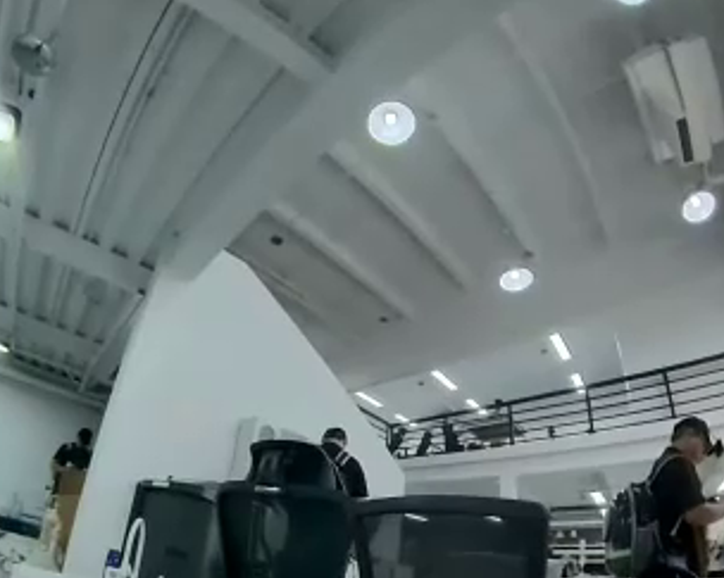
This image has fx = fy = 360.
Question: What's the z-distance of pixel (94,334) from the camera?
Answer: The camera is 3.139m from pixel (94,334).

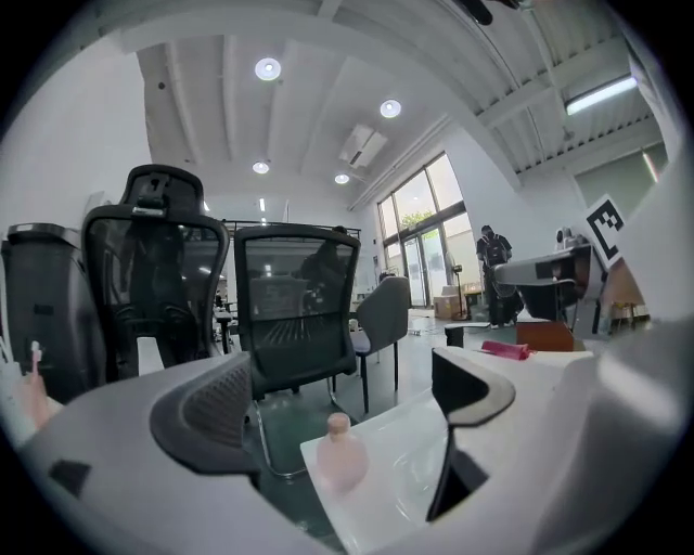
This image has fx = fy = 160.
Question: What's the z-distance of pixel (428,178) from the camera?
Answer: The camera is 4.250m from pixel (428,178).

